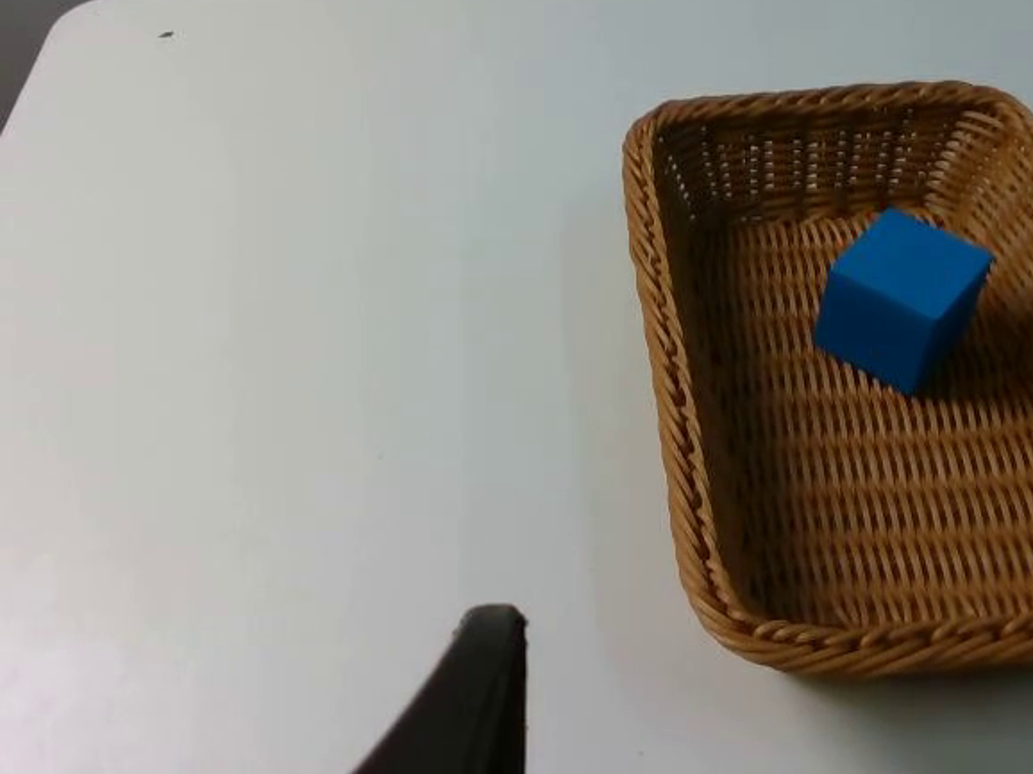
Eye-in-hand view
Question: how far between the basket seen at column 672, row 363 and the blue cube seen at column 903, row 299
I need it in centimetres. Roughly is fine. Return JSON.
Answer: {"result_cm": 10}

Question: the blue cube broader than 3.1 centimetres
Return JSON.
Answer: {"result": true}

